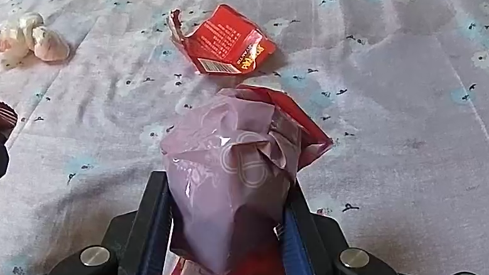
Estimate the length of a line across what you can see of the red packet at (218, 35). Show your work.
True span: about 5.5 cm
Edge pixels: (191, 61), (240, 15)
Apparent span = sqrt((240 - 191)^2 + (61 - 15)^2) = 67 px
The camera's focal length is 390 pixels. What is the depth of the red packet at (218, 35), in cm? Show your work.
Depth = focal length * true span / apparent span = 390 * 5.5 / 67 = 32.0 cm
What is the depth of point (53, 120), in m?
0.282
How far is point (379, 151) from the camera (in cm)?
21.5
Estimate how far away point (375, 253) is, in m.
0.169
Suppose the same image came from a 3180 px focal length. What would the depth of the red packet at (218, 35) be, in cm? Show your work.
Depth = focal length * true span / apparent span = 3180 * 5.5 / 67 = 261.0 cm
